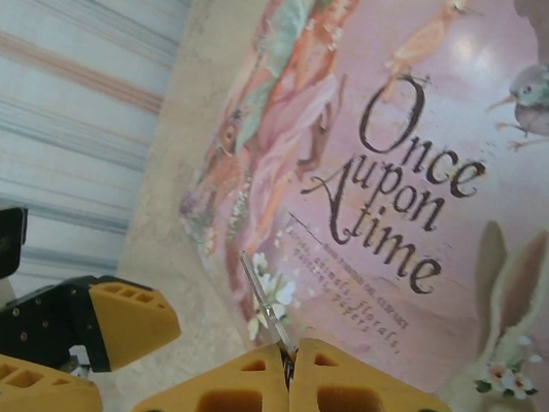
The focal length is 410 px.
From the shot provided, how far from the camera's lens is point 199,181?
0.824ft

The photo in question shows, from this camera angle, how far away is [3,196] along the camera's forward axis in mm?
628

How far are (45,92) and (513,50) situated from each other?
0.695 meters

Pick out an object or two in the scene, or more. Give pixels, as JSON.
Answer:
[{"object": "thin silver key", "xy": [264, 304]}]

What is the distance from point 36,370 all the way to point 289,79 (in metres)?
0.172

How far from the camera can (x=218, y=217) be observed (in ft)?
0.720

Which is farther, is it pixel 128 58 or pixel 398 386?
pixel 128 58

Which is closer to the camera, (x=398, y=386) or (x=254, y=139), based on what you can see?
(x=398, y=386)

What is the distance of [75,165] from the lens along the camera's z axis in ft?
2.220

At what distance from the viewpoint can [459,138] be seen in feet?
0.366

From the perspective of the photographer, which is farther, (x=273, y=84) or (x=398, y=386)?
(x=273, y=84)

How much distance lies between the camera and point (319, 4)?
188 mm

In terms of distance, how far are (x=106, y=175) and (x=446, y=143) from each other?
0.678 m

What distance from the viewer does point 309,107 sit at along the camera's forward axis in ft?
0.576

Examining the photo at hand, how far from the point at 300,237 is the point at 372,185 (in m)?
0.039

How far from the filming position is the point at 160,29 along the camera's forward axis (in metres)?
0.723

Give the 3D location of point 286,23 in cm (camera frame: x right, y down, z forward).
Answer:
(0.6, -9.3, 20.9)

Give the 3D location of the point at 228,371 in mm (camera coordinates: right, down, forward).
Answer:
(-9, 32, 77)
